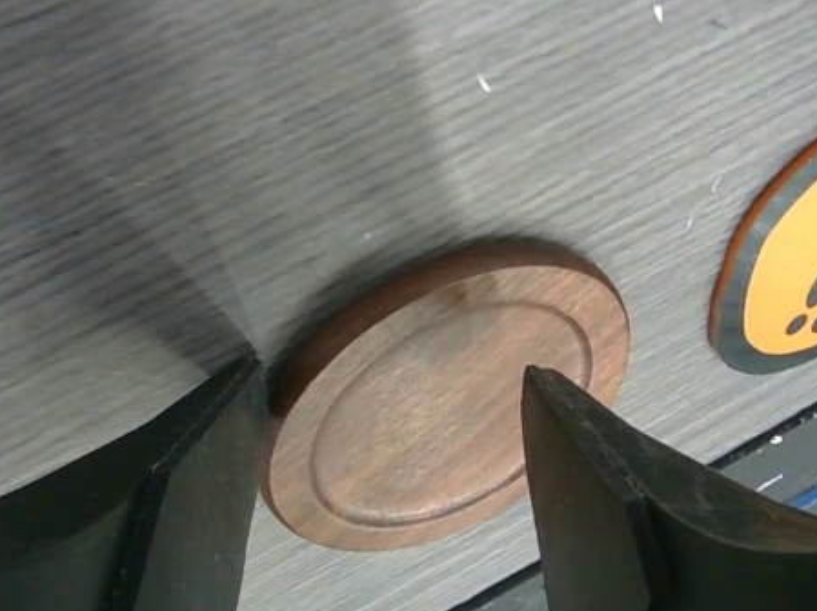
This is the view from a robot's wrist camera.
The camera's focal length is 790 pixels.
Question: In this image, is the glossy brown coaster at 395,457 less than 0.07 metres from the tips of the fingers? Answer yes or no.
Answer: yes

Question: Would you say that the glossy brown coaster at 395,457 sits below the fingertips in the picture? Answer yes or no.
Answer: yes

